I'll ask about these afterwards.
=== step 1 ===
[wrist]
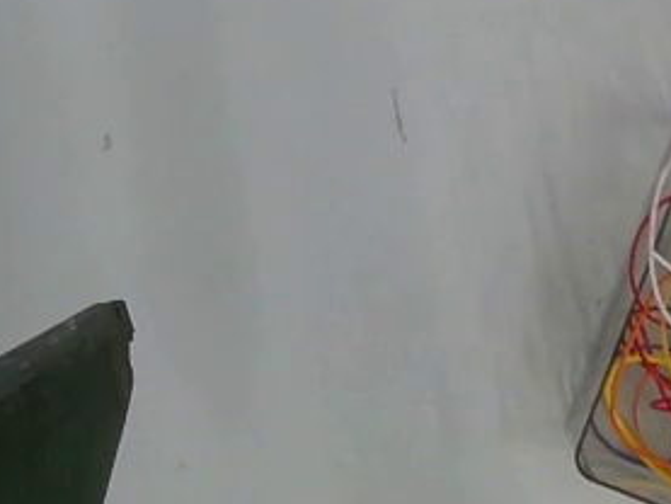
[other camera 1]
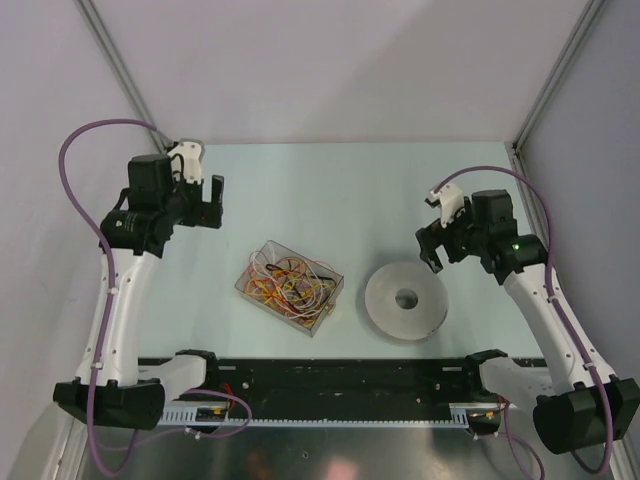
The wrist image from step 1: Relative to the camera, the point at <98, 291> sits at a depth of 457 millimeters.
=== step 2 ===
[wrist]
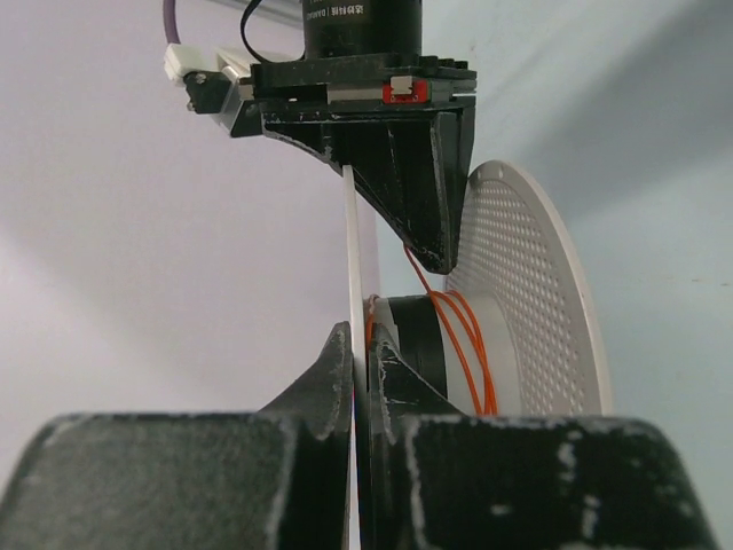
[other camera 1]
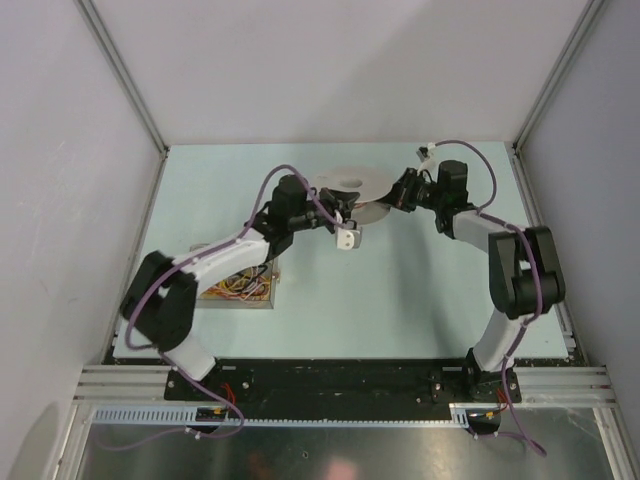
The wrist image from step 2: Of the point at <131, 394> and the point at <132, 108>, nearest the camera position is the point at <131, 394>.
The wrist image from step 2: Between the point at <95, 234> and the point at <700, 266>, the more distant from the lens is the point at <95, 234>.
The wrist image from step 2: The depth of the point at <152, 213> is 534 millimeters.
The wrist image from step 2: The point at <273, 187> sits 611 millimeters from the camera.
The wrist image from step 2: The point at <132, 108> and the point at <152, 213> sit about 144 millimeters from each other.
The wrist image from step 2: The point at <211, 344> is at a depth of 520 millimeters.
